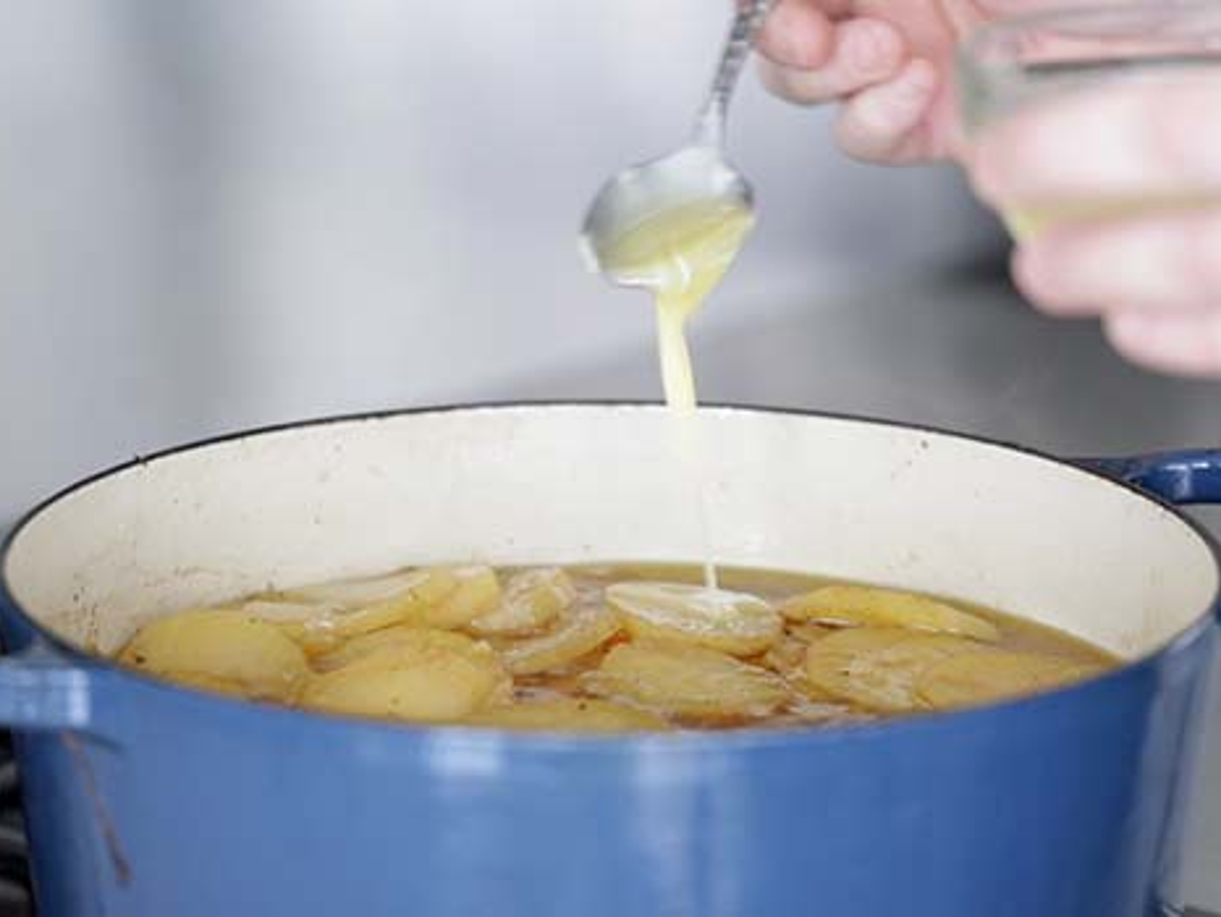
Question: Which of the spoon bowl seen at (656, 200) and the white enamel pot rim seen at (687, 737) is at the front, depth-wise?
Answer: the white enamel pot rim

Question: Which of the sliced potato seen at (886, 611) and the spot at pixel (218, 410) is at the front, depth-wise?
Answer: the sliced potato seen at (886, 611)

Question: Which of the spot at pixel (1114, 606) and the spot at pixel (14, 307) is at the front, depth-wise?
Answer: the spot at pixel (1114, 606)

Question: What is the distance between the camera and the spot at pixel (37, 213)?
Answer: 111.0 centimeters

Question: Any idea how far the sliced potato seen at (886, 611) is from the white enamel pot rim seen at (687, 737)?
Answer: 19.9 centimeters

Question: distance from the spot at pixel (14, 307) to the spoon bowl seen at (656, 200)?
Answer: 27.9 centimeters

